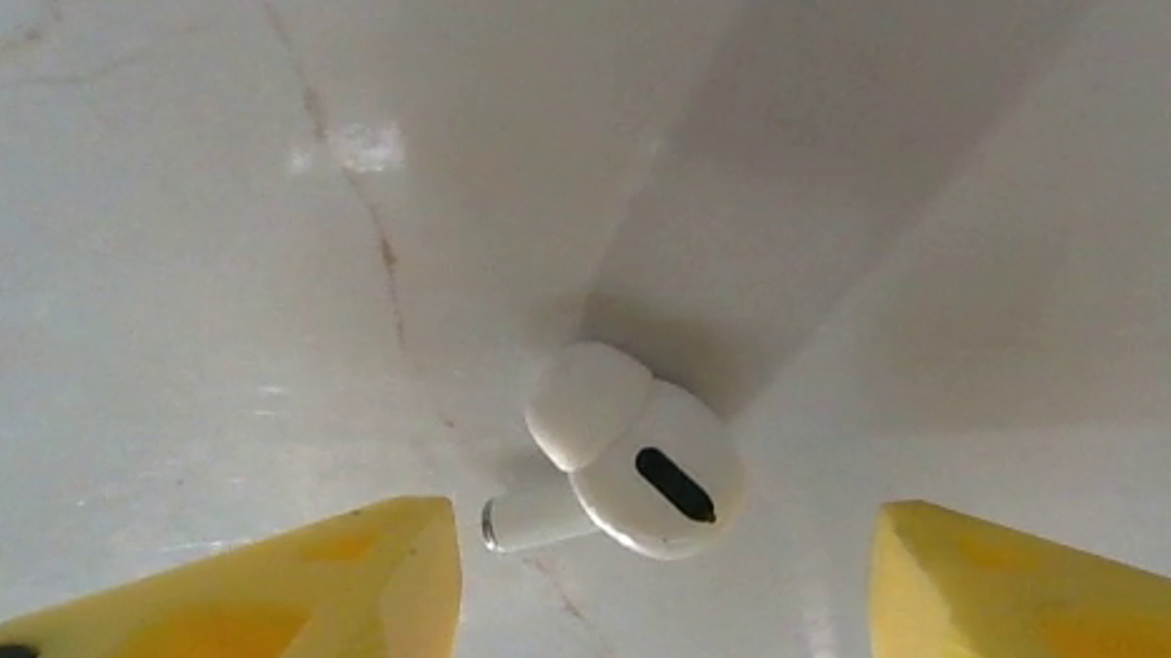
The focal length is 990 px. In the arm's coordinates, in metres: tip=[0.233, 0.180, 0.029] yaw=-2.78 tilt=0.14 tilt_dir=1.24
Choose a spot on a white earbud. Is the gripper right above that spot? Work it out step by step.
White earbud: at (647, 458)
Spot straight below the gripper: (665, 543)
Error right in the picture ~ -0.002 m
Error up in the picture ~ 0.008 m
Picture right, in the arm's axes = (cos(yaw), sin(yaw)) = (cos(-2.78), sin(-2.78)) = (-0.935, -0.354)
Picture up, in the arm's axes = (-sin(yaw), cos(yaw)) = (0.354, -0.935)
Move = error right * picture right + error up * picture up = -0.002 * (-0.935, -0.354) + 0.008 * (0.354, -0.935) = (0.005, -0.007) m
Target = tip + move = (0.233, 0.180) + (0.005, -0.007) = (0.238, 0.173) m
Distance to move = sqrt(0.005**2 + (-0.007)**2) = 0.009 m
Lined up (within 0.02 m)? 0.009 < 0.02, so yes
